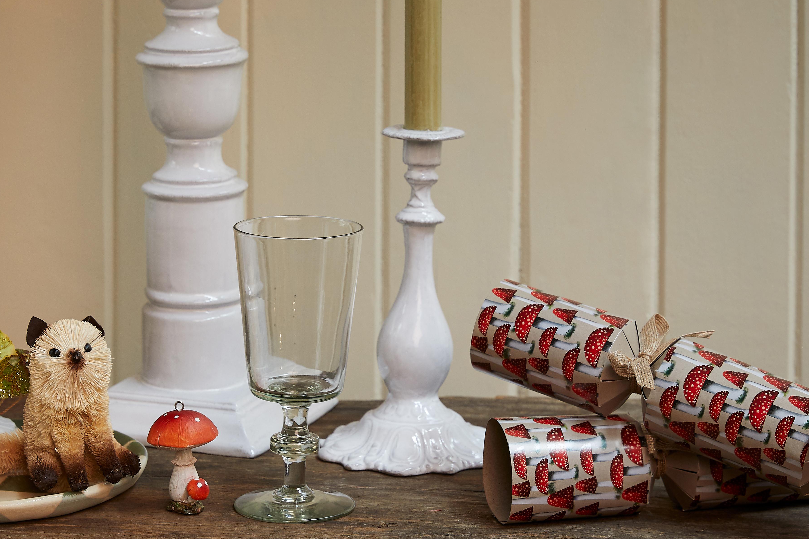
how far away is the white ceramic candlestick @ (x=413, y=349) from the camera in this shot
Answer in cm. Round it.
Roughly 94 cm.
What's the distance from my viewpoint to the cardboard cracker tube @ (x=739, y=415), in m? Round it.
0.82 m or so.
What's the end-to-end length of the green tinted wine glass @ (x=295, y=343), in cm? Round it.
17 cm end to end.
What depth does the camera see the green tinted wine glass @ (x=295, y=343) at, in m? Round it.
Around 0.84 m.
